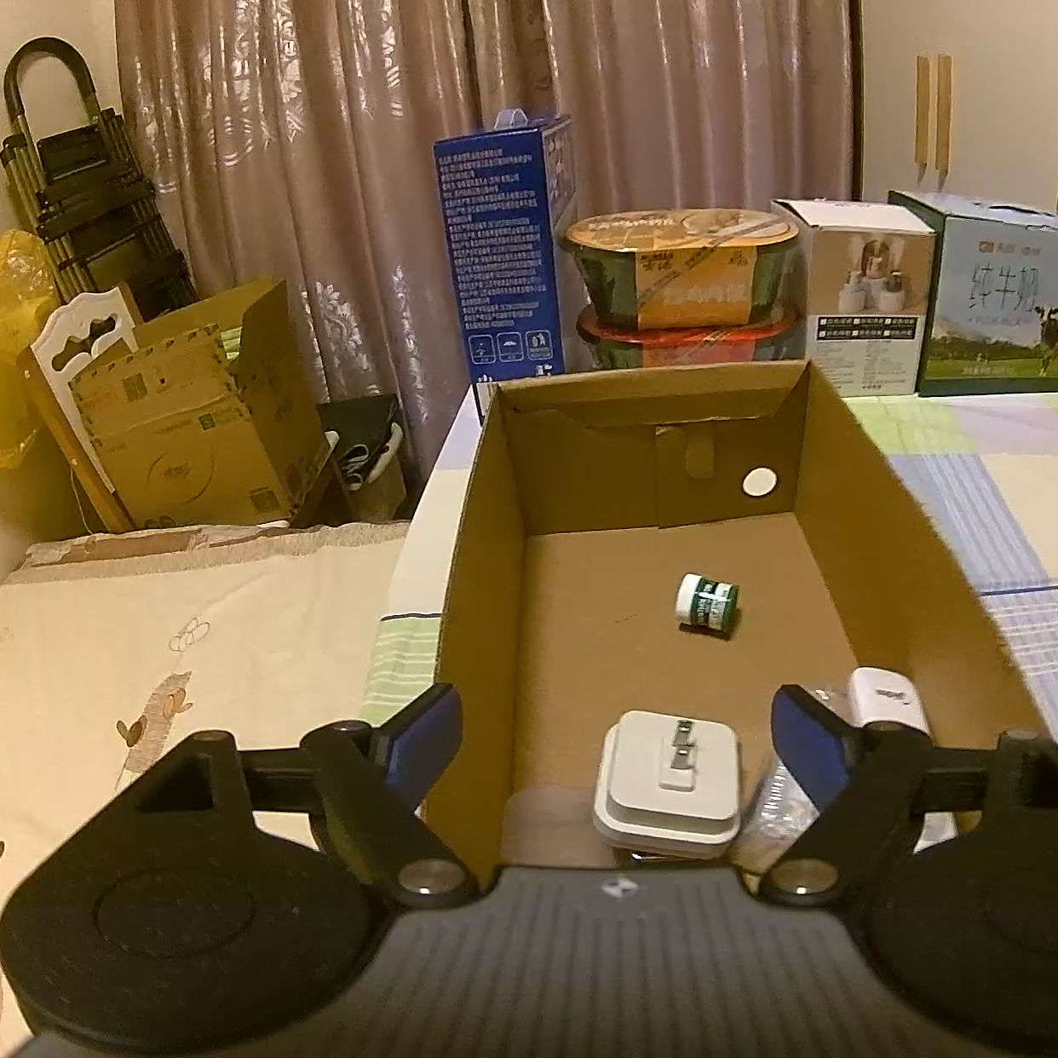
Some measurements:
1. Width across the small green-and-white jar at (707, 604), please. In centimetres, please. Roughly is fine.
My estimate is 4 cm.
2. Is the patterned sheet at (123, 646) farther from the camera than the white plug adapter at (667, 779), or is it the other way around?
The patterned sheet is deeper.
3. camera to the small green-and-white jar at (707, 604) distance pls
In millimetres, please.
That's 377 mm.
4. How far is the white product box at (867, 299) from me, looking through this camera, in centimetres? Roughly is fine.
About 54 cm.
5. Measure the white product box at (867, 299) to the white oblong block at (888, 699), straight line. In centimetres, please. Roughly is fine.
Close to 42 cm.
